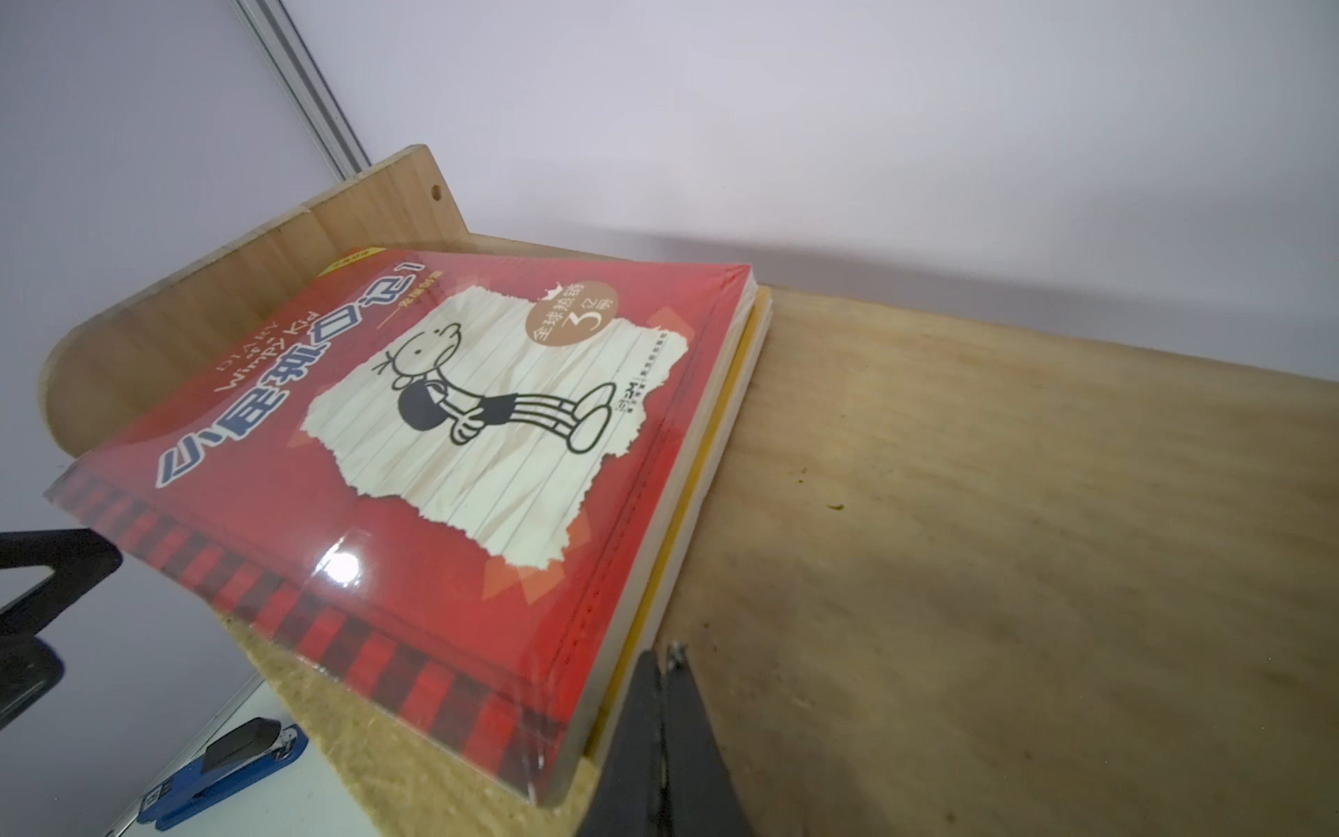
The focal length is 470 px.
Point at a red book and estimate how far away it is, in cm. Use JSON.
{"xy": [406, 486], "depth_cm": 12.7}
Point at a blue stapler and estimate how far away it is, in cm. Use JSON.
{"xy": [258, 748], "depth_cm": 49.6}
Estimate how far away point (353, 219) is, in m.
0.25
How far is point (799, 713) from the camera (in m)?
0.10
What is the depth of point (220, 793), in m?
0.51
